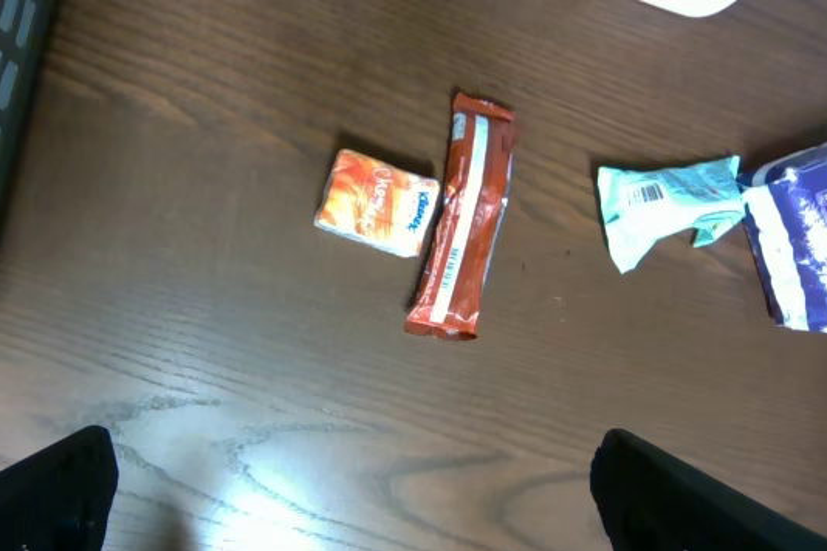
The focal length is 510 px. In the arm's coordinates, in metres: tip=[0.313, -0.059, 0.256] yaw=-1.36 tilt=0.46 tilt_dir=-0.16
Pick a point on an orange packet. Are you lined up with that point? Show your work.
Orange packet: pixel (445, 311)
Where the gripper would land: (284, 315)
Gap right in the picture: about 0.108 m
Gap up in the picture: about 0.004 m
Picture right, in the arm's axes = (cos(yaw), sin(yaw)) = (cos(-1.36), sin(-1.36)) = (0.209, -0.978)
Picture up, in the arm's axes = (-sin(yaw), cos(yaw)) = (0.978, 0.209)
Move = gap right * picture right + gap up * picture up = 0.108 * (0.209, -0.978) + 0.004 * (0.978, 0.209) = (0.026, -0.105) m
New position = tip + move = (0.313, -0.059) + (0.026, -0.105) = (0.339, -0.164) m
Length of the move = sqrt(0.026^2 + (-0.105)^2) = 0.108 m
Lined up (within 0.02 m)? 0.108 >= 0.02, so no
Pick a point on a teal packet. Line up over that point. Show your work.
Teal packet: pixel (658, 201)
Where the gripper would land: (284, 315)
Gap right in the picture: about 0.268 m
Gap up in the picture: about 0.084 m
Picture right, in the arm's axes = (cos(yaw), sin(yaw)) = (cos(-1.36), sin(-1.36)) = (0.209, -0.978)
Picture up, in the arm's axes = (-sin(yaw), cos(yaw)) = (0.978, 0.209)
Move = gap right * picture right + gap up * picture up = 0.268 * (0.209, -0.978) + 0.084 * (0.978, 0.209) = (0.138, -0.245) m
New position = tip + move = (0.313, -0.059) + (0.138, -0.245) = (0.451, -0.304) m
Length of the move = sqrt(0.138^2 + (-0.245)^2) = 0.281 m
Lined up before moving (within 0.02 m)? 0.281 >= 0.02, so no
